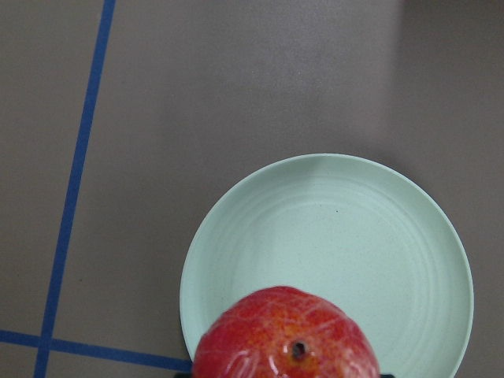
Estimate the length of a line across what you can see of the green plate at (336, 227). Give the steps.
Actual size ≈ 22.5 cm
Edges: (190, 248), (470, 275)
Size in the image = √((470 − 190)² + (275 − 248)²) = 281 px
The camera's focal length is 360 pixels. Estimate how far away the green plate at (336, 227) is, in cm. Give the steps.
Distance = focal length × actual size / size in the image = 360 × 22.5 / 281 = 28.8 cm
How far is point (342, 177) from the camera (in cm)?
30.6
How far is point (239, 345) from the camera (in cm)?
16.0
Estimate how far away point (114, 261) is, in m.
0.315
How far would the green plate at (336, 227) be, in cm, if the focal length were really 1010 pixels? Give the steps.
Distance = focal length × actual size / size in the image = 1010 × 22.5 / 281 = 80.9 cm
